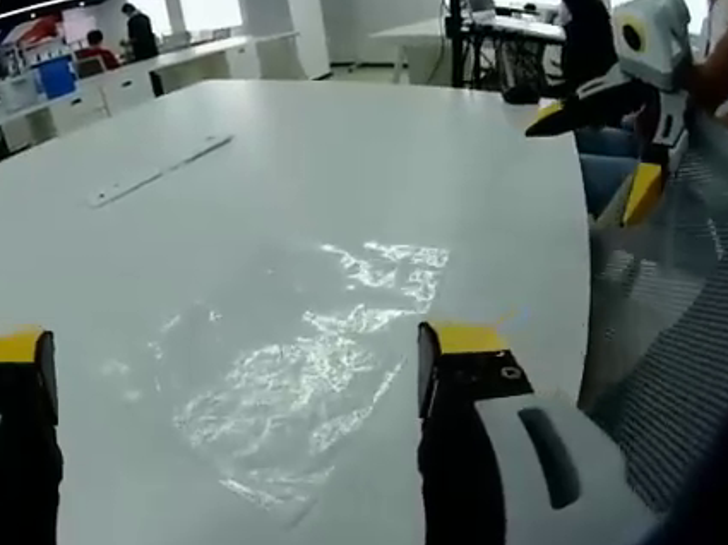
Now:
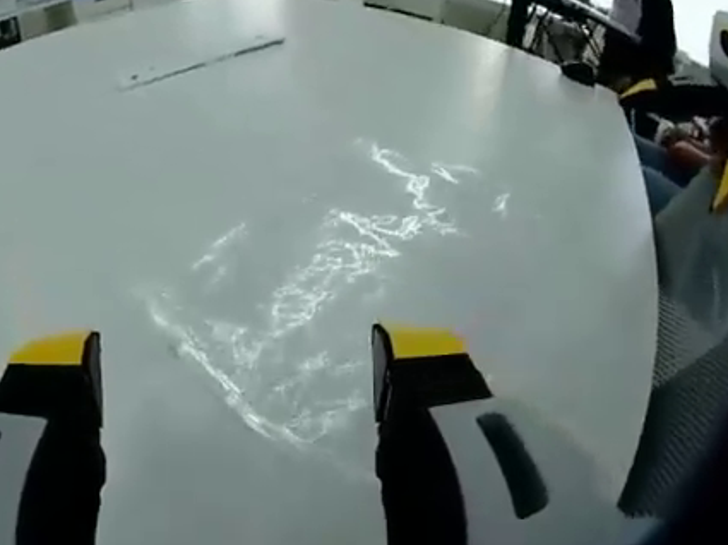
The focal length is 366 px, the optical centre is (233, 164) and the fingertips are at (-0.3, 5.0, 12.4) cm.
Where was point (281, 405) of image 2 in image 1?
[255, 466]
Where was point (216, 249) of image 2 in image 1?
[181, 329]
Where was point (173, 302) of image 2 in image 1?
[145, 378]
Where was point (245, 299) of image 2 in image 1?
[213, 372]
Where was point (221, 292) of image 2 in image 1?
[190, 367]
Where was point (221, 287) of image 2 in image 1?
[189, 362]
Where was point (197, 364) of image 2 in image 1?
[172, 433]
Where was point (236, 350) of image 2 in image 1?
[207, 419]
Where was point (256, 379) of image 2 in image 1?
[228, 444]
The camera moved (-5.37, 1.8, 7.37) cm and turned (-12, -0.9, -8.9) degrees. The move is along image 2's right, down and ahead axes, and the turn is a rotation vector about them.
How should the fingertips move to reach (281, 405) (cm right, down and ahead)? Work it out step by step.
Match in image 1: (255, 466)
Lens distortion: too large to triangulate
Estimated depth ≈ 13.1 cm
Right of the camera ≈ 2.1 cm
Down from the camera ≈ 10.3 cm
From the fingertips = (right, down, depth) - fingertips = (2.1, 10.3, 13.1) - (-0.3, 5.0, 12.4) = (2.4, 5.3, 0.7) cm
Between the fingers? no
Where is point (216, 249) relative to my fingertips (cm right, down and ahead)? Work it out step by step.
Match in image 1: (181, 329)
Lens distortion: too large to triangulate
Estimated depth ≈ 21.1 cm
Right of the camera = (x - centre x) * depth / focal length = (216 - 233) * 21.1 / 366 = -1.0 cm
Down from the camera = (y - centre y) * depth / focal length = (249 - 164) * 21.1 / 366 = 4.9 cm
From the fingertips = (right, down, depth) - fingertips = (-1.0, 4.9, 21.1) - (-0.3, 5.0, 12.4) = (-0.7, -0.1, 8.7) cm
Between the fingers? no
